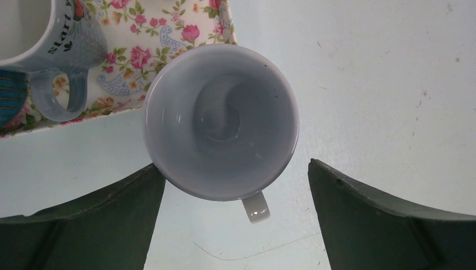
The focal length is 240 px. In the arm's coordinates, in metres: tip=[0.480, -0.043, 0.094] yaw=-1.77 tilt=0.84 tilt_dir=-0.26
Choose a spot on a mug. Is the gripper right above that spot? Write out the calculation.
Mug: at (220, 120)
Where the gripper would land: (235, 162)
Offset right in the picture ≈ -0.010 m
Offset up in the picture ≈ 0.029 m
Picture right, in the arm's axes = (cos(yaw), sin(yaw)) = (cos(-1.77), sin(-1.77)) = (-0.198, -0.980)
Picture up, in the arm's axes = (-sin(yaw), cos(yaw)) = (0.980, -0.198)
Move = offset right · picture right + offset up · picture up = -0.010 · (-0.198, -0.980) + 0.029 · (0.980, -0.198) = (0.030, 0.004) m
Target = tip + move = (0.480, -0.043) + (0.030, 0.004) = (0.510, -0.039) m
Length of the move = √(0.030² + 0.004²) = 0.030 m
Lined up (within 0.02 m)? 0.030 ≥ 0.02, so no
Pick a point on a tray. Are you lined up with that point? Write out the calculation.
Tray: at (154, 29)
Where the gripper would land: (235, 162)
Offset right in the picture ≈ -0.069 m
Offset up in the picture ≈ 0.110 m
Picture right, in the arm's axes = (cos(yaw), sin(yaw)) = (cos(-1.77), sin(-1.77)) = (-0.198, -0.980)
Picture up, in the arm's axes = (-sin(yaw), cos(yaw)) = (0.980, -0.198)
Move = offset right · picture right + offset up · picture up = -0.069 · (-0.198, -0.980) + 0.110 · (0.980, -0.198) = (0.121, 0.046) m
Target = tip + move = (0.480, -0.043) + (0.121, 0.046) = (0.601, 0.003) m
Length of the move = √(0.121² + 0.046²) = 0.129 m
Lined up (within 0.02 m)? 0.129 ≥ 0.02, so no
